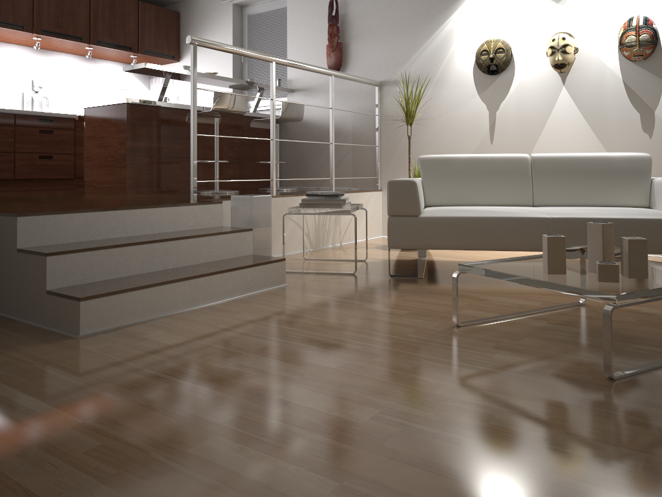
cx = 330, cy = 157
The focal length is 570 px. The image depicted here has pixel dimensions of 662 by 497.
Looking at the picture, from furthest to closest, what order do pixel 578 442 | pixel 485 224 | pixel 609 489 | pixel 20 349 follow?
pixel 485 224, pixel 20 349, pixel 578 442, pixel 609 489

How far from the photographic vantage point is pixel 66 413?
148cm

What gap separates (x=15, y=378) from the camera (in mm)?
1733

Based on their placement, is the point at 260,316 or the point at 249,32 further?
the point at 249,32

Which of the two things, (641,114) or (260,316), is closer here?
(260,316)

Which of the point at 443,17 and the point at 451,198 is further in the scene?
the point at 443,17

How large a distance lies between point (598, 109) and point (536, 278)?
9.23 feet

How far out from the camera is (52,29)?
5.88m

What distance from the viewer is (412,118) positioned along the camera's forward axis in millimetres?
4668

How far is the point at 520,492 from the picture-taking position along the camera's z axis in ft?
3.61

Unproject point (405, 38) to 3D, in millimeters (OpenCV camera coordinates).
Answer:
(696, -1120, 5319)

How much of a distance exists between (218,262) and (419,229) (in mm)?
1116

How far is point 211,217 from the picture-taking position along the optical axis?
132 inches

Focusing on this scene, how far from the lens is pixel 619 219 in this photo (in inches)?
117

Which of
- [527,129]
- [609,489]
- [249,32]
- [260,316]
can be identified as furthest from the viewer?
[249,32]

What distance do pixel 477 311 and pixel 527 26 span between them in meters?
2.93

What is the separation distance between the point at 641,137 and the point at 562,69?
0.76 metres

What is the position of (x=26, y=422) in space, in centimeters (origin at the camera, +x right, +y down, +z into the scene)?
(-77, 67, 142)

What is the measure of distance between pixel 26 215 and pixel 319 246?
2.51 metres

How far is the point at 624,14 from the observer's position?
4229mm

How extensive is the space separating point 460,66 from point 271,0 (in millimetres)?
2595

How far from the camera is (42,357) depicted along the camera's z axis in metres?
1.93

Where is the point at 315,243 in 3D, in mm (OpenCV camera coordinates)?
(-128, 693, 4575)
